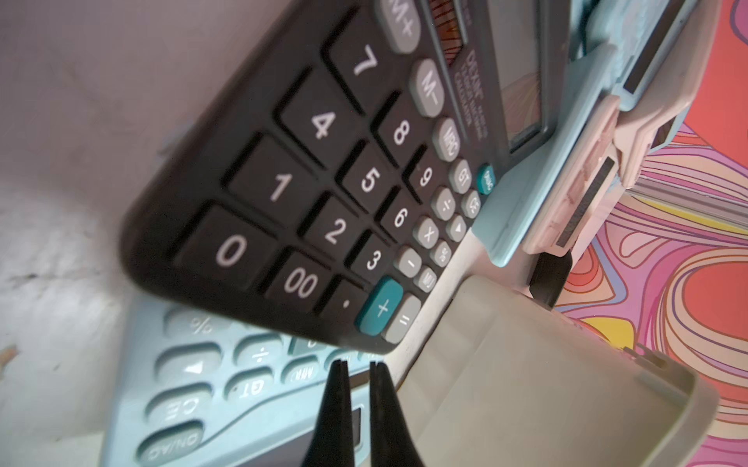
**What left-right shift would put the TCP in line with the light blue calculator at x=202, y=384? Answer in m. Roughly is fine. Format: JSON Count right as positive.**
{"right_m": -0.06}

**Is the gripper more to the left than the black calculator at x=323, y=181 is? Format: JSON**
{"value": false}

